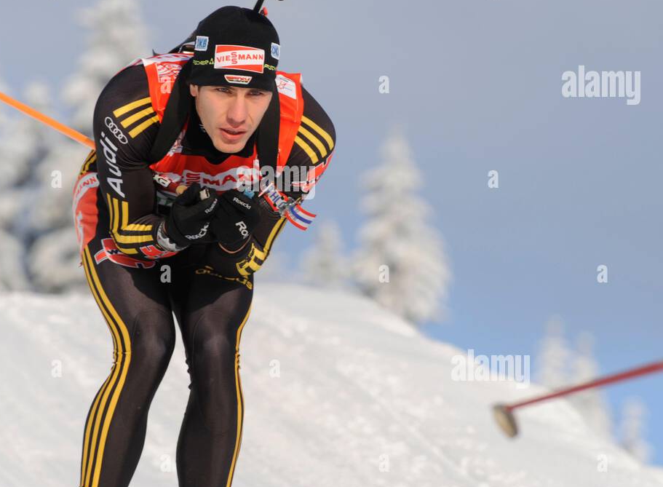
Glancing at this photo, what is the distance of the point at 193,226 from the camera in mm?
3722

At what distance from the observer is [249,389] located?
8935 millimetres

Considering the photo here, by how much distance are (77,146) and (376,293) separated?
9759 mm

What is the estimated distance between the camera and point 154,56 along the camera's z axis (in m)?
4.17

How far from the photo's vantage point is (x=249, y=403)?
871cm

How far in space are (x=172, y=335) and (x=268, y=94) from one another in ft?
3.22

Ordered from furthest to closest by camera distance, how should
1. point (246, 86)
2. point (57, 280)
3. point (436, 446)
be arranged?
point (57, 280) → point (436, 446) → point (246, 86)

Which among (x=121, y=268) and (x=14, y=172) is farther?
(x=14, y=172)

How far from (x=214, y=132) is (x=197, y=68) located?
24cm

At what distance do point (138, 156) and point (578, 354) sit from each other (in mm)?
36100

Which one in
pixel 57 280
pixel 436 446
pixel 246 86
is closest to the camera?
pixel 246 86

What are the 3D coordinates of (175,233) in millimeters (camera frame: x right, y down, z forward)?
(-552, -36, 3752)

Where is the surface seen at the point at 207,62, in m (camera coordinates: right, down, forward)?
(-0.44, -0.65, 3.79)

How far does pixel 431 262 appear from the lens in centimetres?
2903

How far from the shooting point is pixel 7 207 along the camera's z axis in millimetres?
24533

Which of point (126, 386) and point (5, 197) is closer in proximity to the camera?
point (126, 386)

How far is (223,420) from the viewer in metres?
3.94

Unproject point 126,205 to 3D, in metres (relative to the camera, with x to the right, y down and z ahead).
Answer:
(-0.75, -0.14, 3.90)

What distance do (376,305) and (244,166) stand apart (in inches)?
342

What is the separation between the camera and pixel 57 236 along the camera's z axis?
2227cm

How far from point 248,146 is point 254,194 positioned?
20 centimetres

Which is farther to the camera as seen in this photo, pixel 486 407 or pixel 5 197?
pixel 5 197

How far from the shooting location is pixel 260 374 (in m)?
9.12
